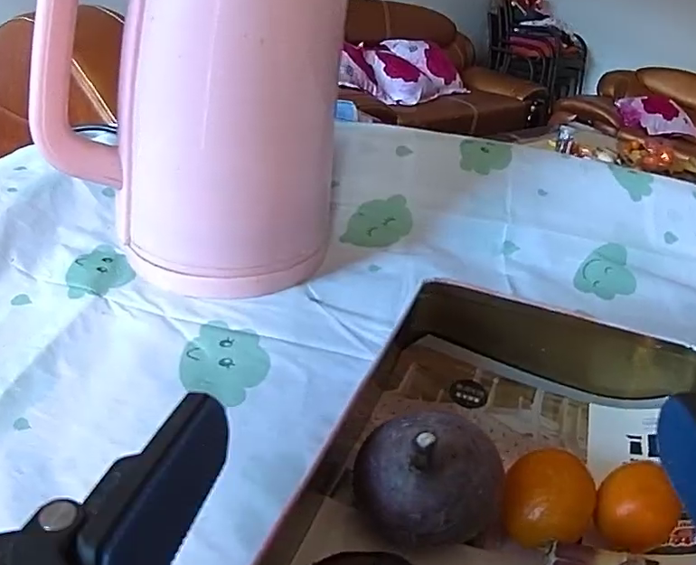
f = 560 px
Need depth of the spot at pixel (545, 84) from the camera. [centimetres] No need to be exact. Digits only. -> 367
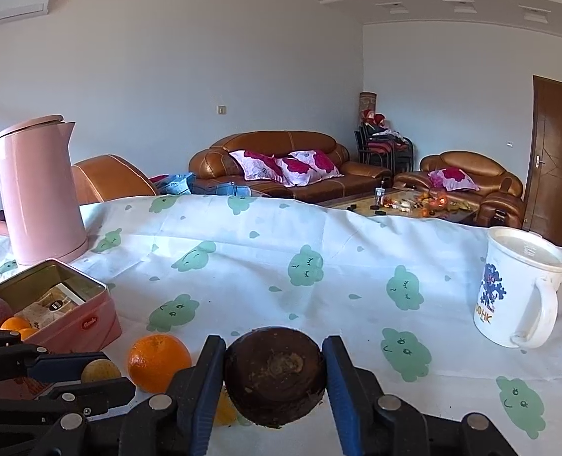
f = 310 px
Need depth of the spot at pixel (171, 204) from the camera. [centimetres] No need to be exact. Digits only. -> 46
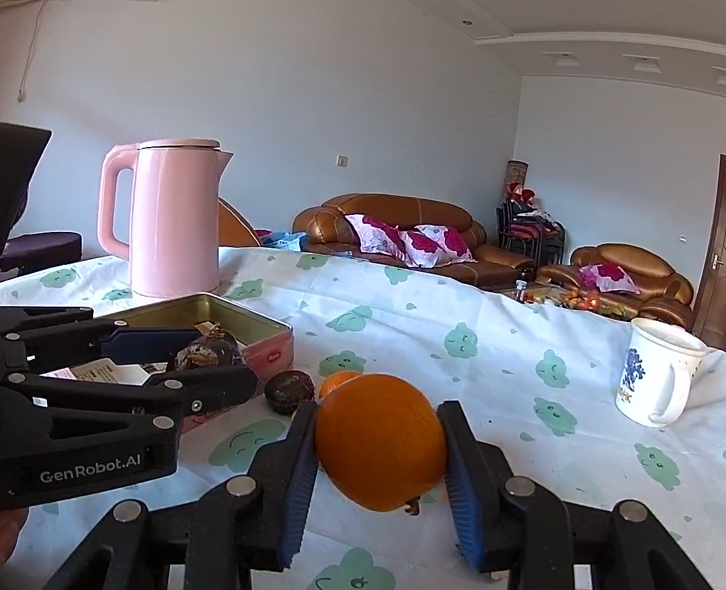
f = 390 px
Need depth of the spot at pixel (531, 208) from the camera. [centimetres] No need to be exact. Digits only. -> 402
